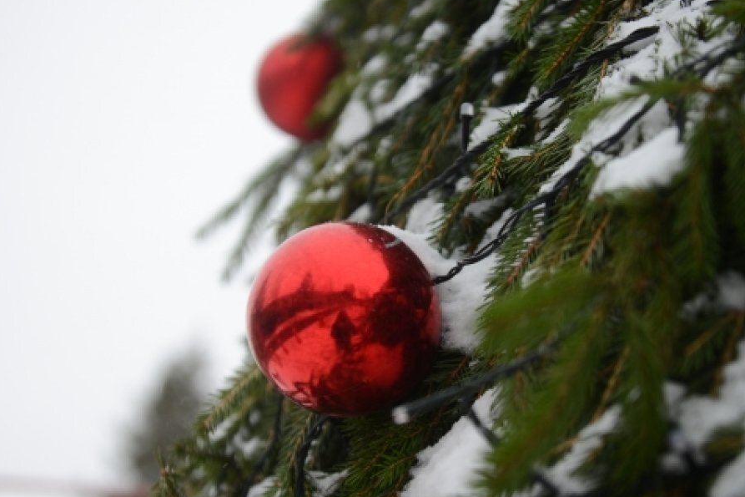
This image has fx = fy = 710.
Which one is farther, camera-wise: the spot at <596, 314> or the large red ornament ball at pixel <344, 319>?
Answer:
The large red ornament ball at pixel <344, 319>.
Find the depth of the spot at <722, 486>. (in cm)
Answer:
About 26.3 centimetres.
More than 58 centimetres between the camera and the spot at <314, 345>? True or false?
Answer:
False.
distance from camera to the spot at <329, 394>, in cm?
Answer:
About 36.7 centimetres.
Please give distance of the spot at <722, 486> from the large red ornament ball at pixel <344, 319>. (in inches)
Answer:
About 7.2 inches.
